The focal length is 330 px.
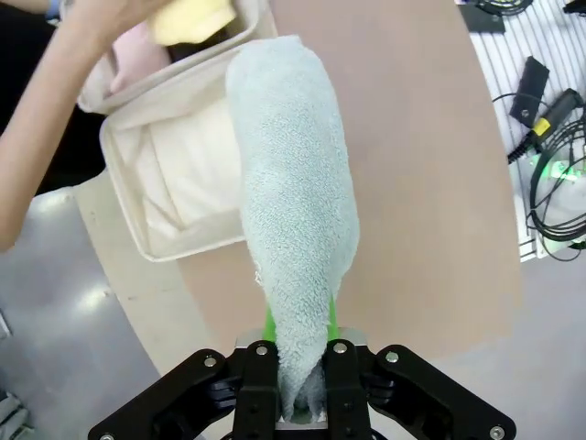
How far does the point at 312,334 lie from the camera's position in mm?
114

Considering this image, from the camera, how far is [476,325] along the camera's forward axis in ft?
1.765

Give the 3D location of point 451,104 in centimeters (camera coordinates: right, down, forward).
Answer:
(24.5, -18.2, 44.6)

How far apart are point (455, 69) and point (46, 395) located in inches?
143.81

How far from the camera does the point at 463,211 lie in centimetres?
48.7

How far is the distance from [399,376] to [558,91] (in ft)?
2.551

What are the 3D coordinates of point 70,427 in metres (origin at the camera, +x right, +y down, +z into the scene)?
(-2.192, 2.011, 2.295)

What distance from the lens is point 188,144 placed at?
50.3 centimetres

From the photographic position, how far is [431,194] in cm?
48.7

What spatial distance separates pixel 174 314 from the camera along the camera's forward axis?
1648 mm

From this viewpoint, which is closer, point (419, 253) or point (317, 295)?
point (317, 295)

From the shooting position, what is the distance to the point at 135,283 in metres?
1.637

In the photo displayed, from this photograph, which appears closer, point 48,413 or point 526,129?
point 526,129

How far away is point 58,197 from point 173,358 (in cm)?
116.3

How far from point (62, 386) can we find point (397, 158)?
10.009 ft

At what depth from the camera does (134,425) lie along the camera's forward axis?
71 mm

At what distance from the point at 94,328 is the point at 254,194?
220.2 centimetres

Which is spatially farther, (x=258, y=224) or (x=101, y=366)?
(x=101, y=366)

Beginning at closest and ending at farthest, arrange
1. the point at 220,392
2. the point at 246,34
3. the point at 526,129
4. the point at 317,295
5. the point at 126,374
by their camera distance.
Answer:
the point at 220,392, the point at 317,295, the point at 246,34, the point at 526,129, the point at 126,374

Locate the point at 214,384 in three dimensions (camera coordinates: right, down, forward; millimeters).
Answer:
(-25, 51, 96)

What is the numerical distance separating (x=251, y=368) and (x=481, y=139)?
504 mm

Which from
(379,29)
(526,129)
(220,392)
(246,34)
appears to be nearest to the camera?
(220,392)

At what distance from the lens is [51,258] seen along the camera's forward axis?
1.723m
